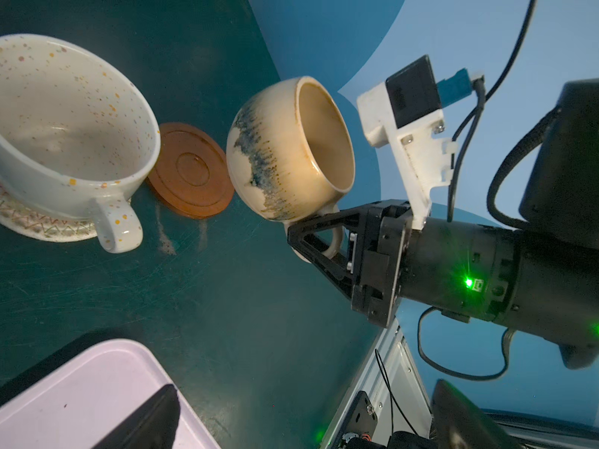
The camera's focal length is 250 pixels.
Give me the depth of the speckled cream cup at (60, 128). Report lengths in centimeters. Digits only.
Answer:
22.9
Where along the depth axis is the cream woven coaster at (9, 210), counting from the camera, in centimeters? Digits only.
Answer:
19.7
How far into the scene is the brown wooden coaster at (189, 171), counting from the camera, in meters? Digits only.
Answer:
0.306
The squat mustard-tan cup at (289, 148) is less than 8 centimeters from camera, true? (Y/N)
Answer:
N.
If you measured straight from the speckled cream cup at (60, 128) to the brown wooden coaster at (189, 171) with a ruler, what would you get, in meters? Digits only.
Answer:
0.110
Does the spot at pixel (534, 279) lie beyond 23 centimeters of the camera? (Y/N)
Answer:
N.
